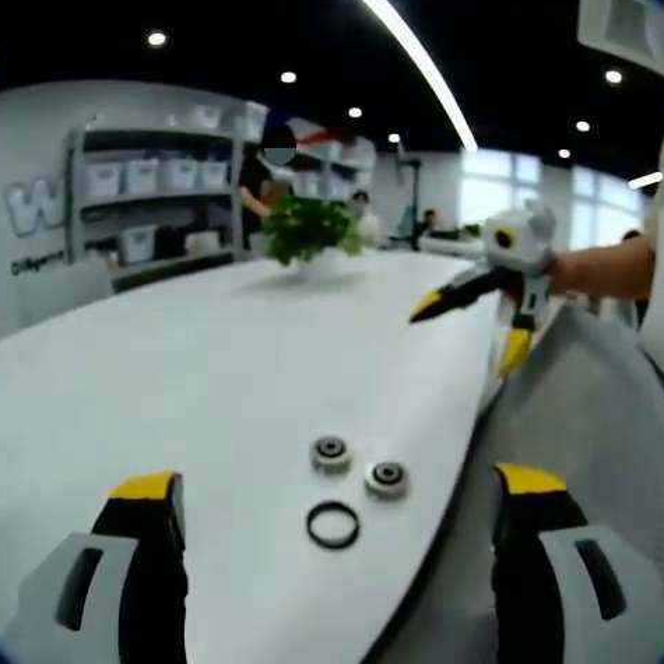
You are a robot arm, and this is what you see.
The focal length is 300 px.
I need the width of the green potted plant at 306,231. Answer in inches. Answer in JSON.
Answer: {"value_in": 12}
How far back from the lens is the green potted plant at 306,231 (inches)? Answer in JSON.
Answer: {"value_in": 35}
